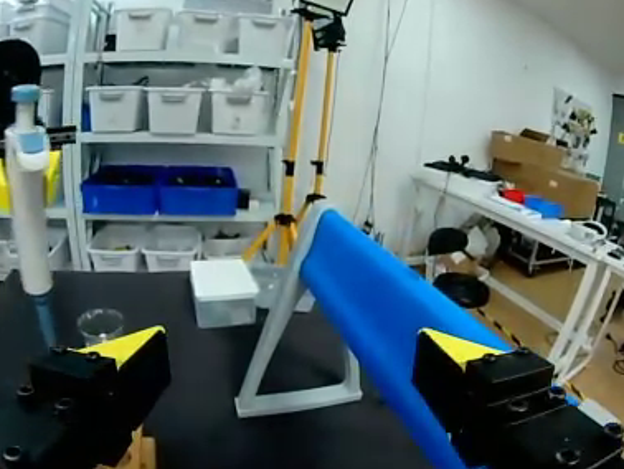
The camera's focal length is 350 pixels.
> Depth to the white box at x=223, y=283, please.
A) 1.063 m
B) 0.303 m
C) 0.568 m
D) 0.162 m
C)
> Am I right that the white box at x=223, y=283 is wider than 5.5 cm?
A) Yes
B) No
A)
